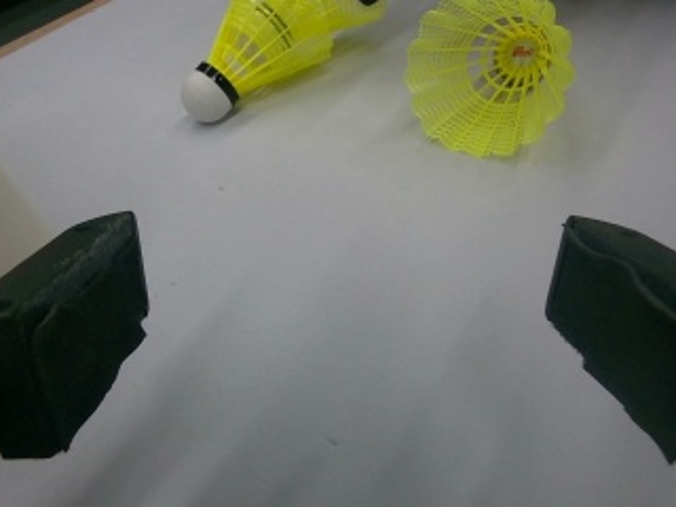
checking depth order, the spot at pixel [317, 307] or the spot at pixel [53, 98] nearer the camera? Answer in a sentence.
Of the spot at pixel [317, 307] and the spot at pixel [53, 98], the lower depth value goes to the spot at pixel [317, 307].
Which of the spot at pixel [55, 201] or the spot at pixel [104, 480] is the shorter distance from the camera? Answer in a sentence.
From the camera's viewpoint, the closer of the spot at pixel [55, 201] and the spot at pixel [104, 480] is the spot at pixel [104, 480].
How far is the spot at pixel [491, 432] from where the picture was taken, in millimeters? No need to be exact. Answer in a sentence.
The spot at pixel [491, 432] sits 125 millimetres from the camera.
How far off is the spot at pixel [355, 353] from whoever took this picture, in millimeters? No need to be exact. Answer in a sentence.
The range from the camera to the spot at pixel [355, 353] is 145 millimetres.
